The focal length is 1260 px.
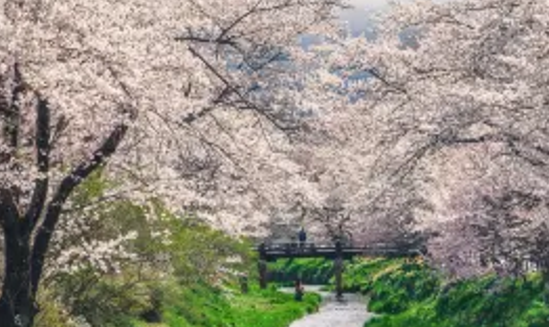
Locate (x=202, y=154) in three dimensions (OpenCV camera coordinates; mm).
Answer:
(-1198, -153, 21299)

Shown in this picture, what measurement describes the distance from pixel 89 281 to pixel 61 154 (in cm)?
642

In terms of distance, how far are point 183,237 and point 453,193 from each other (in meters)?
14.1

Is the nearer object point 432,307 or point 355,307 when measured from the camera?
point 432,307

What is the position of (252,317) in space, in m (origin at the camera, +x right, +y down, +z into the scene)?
(-0.87, 6.10, 50.03)

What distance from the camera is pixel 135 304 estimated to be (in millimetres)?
30568

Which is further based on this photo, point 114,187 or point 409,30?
point 409,30

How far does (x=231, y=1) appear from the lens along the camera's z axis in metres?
24.6

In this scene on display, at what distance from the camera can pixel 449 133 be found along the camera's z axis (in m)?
24.3

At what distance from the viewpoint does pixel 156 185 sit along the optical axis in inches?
902

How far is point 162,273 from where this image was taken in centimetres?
3190

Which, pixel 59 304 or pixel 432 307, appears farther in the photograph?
pixel 432 307

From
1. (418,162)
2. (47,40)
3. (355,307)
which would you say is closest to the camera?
(47,40)

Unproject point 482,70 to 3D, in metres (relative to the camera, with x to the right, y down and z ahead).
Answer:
(4.55, -2.04, 27.39)

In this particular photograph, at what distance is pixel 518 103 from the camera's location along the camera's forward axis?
23.3 meters

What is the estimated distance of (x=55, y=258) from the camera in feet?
83.3

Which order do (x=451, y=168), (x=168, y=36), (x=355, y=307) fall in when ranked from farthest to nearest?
1. (x=355, y=307)
2. (x=451, y=168)
3. (x=168, y=36)

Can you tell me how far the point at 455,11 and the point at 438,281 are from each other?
25.7 meters

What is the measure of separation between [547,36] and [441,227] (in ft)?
81.5

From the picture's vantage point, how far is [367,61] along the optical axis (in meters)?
32.5

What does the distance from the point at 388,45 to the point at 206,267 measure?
1073 centimetres

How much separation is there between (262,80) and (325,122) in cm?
207

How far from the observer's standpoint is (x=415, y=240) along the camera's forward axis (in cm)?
7580
